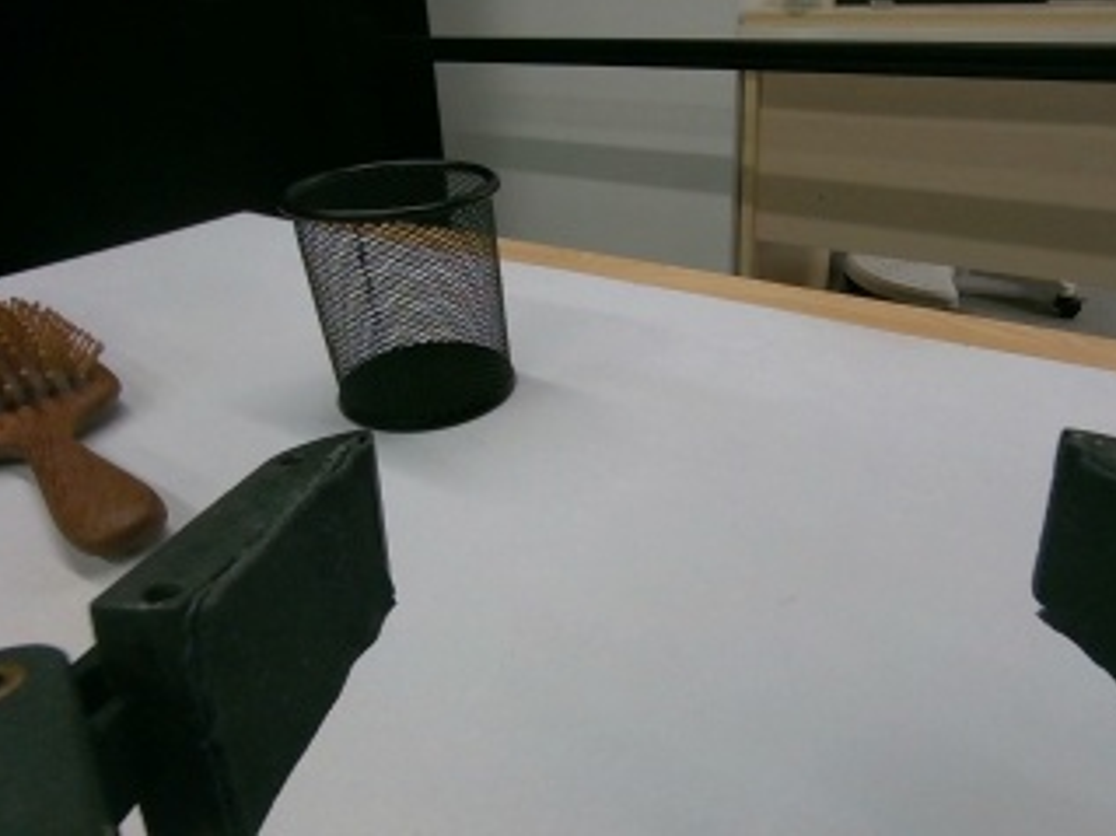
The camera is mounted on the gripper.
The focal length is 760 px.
Which side should I shove the hairbrush from, right or left, so it slides out of the frame across the more distant side edge? Answer: left
Answer true or false: the hairbrush is to the left of the cup. Answer: true
